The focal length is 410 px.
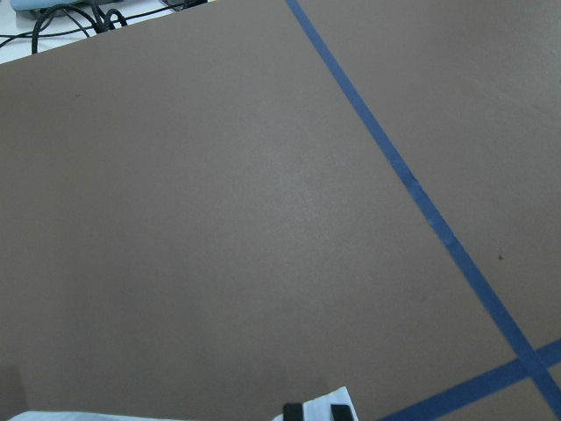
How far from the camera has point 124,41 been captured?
39.0cm

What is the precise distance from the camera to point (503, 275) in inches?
9.41

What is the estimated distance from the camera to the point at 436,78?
12.97 inches

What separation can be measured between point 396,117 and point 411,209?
0.08 m

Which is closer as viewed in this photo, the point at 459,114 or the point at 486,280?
the point at 486,280

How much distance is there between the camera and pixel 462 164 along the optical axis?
0.28m

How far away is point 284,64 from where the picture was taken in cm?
35.4

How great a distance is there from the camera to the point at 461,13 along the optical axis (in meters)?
0.37

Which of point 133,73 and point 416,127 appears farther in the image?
point 133,73

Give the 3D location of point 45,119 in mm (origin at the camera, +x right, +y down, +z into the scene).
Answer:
(-200, -76, 343)

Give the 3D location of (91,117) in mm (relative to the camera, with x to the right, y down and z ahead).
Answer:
(-159, -76, 339)

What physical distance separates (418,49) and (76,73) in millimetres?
307

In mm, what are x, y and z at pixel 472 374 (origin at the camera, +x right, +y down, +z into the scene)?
(101, 87, 213)

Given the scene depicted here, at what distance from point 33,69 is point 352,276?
0.35 meters

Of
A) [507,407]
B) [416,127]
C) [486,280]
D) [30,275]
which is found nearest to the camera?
[507,407]

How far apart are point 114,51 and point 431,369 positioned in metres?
0.37

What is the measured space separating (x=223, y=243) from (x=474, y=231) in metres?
0.16

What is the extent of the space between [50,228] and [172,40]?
20.9cm

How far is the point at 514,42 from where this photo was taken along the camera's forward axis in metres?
0.34

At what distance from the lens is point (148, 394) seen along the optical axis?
0.725 ft

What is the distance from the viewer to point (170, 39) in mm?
386

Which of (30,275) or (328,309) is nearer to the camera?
(328,309)

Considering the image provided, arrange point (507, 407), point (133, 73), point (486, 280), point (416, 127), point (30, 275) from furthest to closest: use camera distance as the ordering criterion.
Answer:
1. point (133, 73)
2. point (416, 127)
3. point (30, 275)
4. point (486, 280)
5. point (507, 407)
